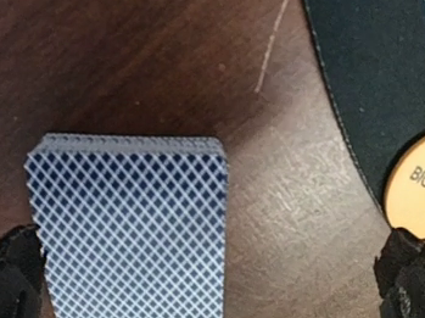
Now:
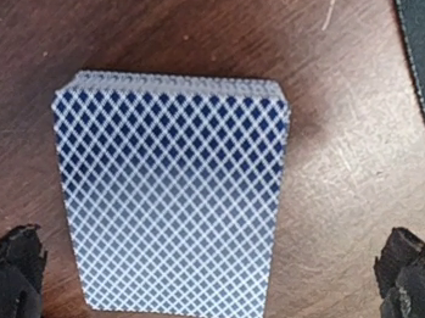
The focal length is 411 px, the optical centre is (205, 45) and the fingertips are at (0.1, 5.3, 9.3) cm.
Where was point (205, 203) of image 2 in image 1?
[161, 244]
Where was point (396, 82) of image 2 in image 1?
[325, 132]
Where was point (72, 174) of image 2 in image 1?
[44, 224]
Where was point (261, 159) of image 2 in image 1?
[206, 205]
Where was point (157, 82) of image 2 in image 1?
[114, 142]
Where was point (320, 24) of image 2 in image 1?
[254, 87]
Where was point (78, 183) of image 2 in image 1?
[50, 231]
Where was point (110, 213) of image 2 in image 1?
[79, 256]
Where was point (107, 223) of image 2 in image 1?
[77, 265]
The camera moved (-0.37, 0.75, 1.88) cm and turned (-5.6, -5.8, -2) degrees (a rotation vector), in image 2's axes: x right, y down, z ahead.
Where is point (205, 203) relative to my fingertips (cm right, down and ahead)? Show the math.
Same point in image 1: (161, 244)
Lens distortion: too large to triangulate
Depth ≈ 11.0 cm
Right of the camera ≈ 0.0 cm
Down from the camera ≈ 4.4 cm
From the fingertips = (right, down, depth) - fingertips = (0.0, 4.4, 11.0) - (0.1, 5.3, 9.3) = (-0.1, -0.9, 1.7) cm
Would closing now pinch that exact spot? no
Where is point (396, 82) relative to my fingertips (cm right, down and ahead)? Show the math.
Same point in image 1: (325, 132)
Lens distortion: too large to triangulate
Depth ≈ 11.9 cm
Right of the camera ≈ 6.0 cm
Down from the camera ≈ 1.2 cm
From the fingertips = (right, down, depth) - fingertips = (6.0, 1.2, 11.9) - (0.1, 5.3, 9.3) = (5.9, -4.1, 2.6) cm
Would closing now pinch that exact spot? no
